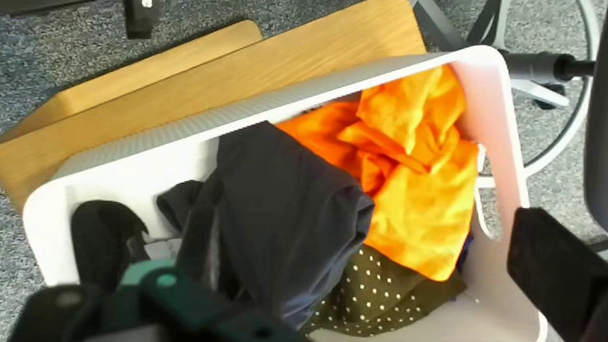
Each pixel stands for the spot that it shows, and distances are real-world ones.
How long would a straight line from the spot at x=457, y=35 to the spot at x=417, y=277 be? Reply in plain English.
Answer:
The distance from the spot at x=457, y=35 to the spot at x=417, y=277 is 81.2cm.
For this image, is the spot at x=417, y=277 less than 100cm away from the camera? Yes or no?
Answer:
yes
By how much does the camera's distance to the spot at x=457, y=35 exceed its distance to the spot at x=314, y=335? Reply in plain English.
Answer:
Taking the spot at x=314, y=335 as the reference, the spot at x=457, y=35 is farther away by 62.0cm.
